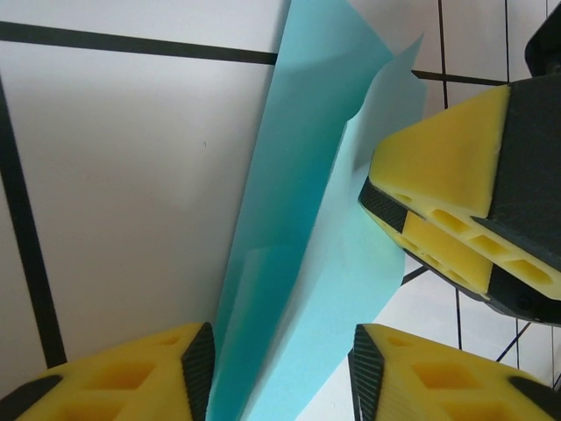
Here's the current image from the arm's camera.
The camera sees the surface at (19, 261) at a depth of 7.5 cm.
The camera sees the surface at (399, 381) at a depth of 6.3 cm.
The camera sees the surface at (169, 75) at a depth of 9.5 cm.
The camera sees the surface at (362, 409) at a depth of 8.8 cm.
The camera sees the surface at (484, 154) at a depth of 8.4 cm.
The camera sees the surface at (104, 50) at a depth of 8.5 cm.
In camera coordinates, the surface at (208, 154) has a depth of 10.3 cm.
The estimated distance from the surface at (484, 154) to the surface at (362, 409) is 7.0 cm.
